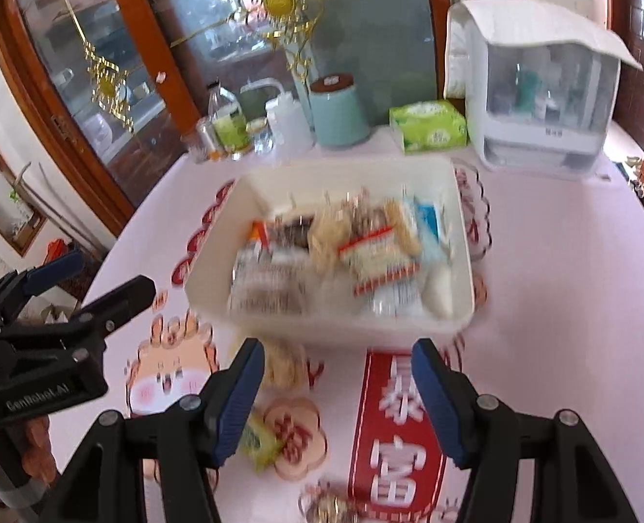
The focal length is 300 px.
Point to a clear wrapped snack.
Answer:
(332, 517)

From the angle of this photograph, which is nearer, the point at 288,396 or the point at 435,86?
the point at 288,396

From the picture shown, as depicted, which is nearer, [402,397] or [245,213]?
[402,397]

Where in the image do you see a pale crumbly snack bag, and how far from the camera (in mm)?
[283,363], 306 mm

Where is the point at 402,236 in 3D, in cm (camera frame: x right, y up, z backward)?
(9.7, 3.0, -34.8)

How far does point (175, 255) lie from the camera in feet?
1.671

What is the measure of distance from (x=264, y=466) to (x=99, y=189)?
136.2cm

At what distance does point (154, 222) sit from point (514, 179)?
2.430 feet

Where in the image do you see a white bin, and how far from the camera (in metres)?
[337, 327], 0.265 metres

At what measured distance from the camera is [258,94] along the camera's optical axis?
626 mm

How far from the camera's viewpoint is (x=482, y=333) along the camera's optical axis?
0.965 feet

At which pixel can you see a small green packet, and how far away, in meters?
[259, 439], 0.269 meters

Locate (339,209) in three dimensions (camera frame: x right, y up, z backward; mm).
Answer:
(21, 64, -362)

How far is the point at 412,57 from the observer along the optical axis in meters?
0.491

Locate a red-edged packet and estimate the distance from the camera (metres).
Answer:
[376, 261], 0.298 metres

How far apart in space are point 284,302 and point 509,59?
45.4cm

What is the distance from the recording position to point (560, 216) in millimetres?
351

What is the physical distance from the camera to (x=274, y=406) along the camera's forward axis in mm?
306

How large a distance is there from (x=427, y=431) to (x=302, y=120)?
578 millimetres

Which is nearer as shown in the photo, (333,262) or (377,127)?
(333,262)

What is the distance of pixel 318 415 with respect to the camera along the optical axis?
288mm

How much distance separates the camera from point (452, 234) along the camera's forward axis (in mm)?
342
